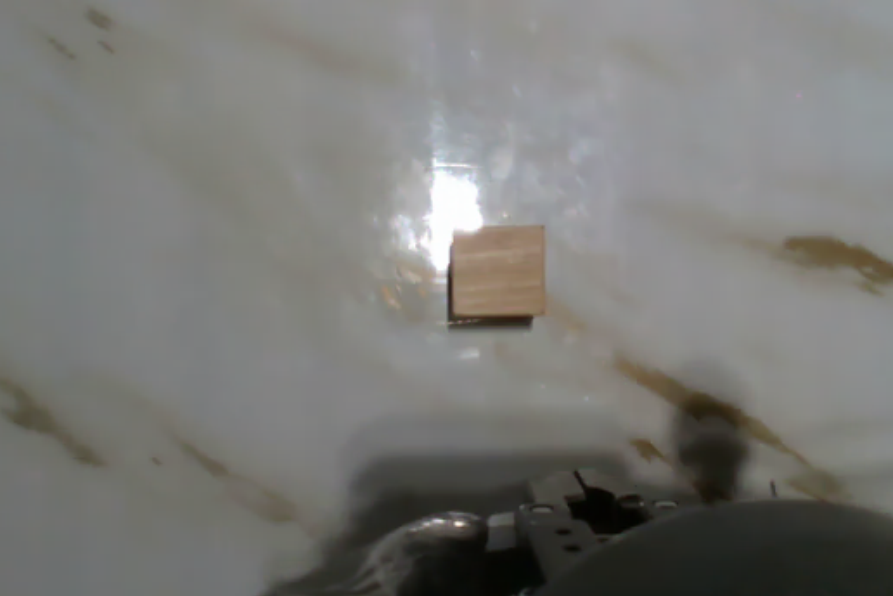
The small block measures 3.0 cm across.
Seen from the camera, the small block lies at a depth of 25.2 cm.
